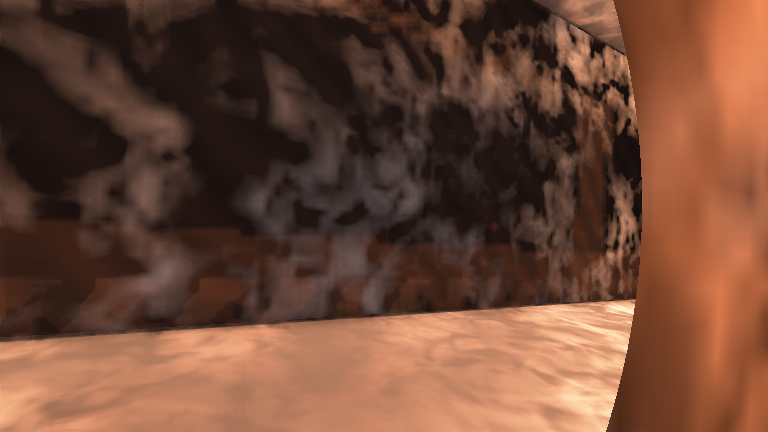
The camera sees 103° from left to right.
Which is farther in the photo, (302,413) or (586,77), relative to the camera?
(586,77)

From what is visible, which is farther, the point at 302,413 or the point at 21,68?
the point at 21,68

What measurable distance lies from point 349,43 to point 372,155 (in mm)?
87

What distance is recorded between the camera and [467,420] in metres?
0.12

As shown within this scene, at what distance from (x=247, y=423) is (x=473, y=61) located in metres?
0.32

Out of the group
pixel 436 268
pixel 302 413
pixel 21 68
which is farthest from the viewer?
pixel 436 268

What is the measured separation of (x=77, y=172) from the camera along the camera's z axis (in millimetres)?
170

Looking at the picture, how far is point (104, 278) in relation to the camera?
0.18 m

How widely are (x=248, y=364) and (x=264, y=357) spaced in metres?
0.01

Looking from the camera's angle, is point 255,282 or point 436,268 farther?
point 436,268

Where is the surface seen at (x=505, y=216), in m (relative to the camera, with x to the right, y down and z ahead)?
(0.125, 0.001, 0.318)

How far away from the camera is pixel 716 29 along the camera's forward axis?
0.02 m

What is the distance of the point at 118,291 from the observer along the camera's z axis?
17.9cm

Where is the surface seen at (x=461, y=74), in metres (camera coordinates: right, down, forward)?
(0.073, -0.133, 0.290)

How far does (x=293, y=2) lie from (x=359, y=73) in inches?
2.55

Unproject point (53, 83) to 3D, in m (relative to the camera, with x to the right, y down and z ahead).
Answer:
(-0.177, -0.071, 0.165)

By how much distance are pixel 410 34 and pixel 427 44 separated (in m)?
0.02

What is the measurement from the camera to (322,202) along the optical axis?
232mm

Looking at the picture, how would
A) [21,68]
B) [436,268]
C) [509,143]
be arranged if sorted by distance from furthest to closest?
[509,143] > [436,268] > [21,68]

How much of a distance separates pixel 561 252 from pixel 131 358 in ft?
1.28

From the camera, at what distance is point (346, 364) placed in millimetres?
164

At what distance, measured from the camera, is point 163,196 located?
0.19 meters

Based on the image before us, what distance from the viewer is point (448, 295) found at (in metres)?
0.29
